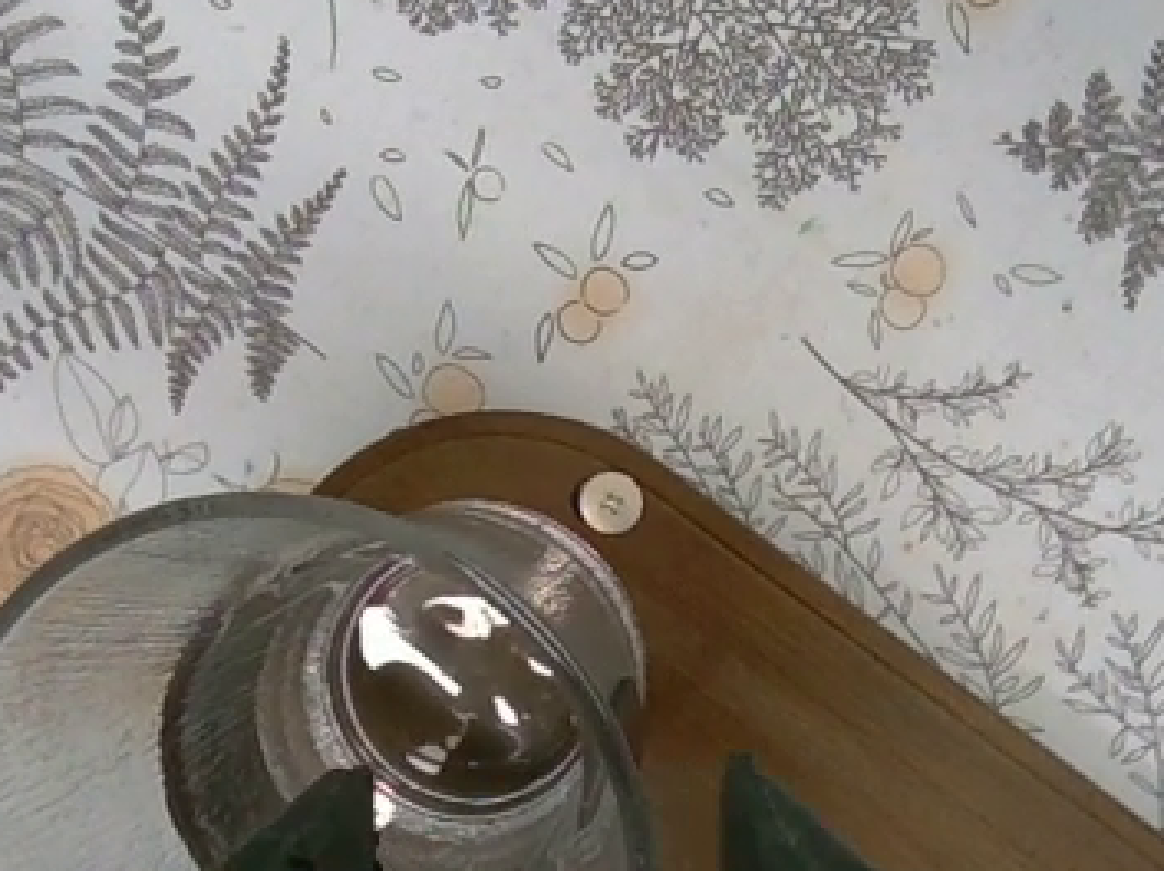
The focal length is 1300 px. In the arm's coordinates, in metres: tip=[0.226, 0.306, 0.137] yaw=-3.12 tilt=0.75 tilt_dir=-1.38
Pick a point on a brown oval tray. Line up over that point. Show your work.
Brown oval tray: at (766, 664)
Where the gripper would land: (627, 672)
Offset right in the image ≈ 0.024 m
Offset up in the image ≈ 0.000 m
Image right, in the arm's axes = (cos(yaw), sin(yaw)) = (cos(-3.12), sin(-3.12)) = (-1.000, -0.022)
Image up, in the arm's axes = (-sin(yaw), cos(yaw)) = (0.022, -1.000)
Move = offset right × image right + offset up × image up = 0.024 × (-1.000, -0.022) + 0.000 × (0.022, -1.000) = (-0.024, -0.001) m
New position = tip + move = (0.226, 0.306) + (-0.024, -0.001) = (0.202, 0.305) m
Distance to move = √((-0.024)² + (-0.001)²) = 0.024 m
Lined up already (within 0.02 m)? 0.024 ≥ 0.02, so no
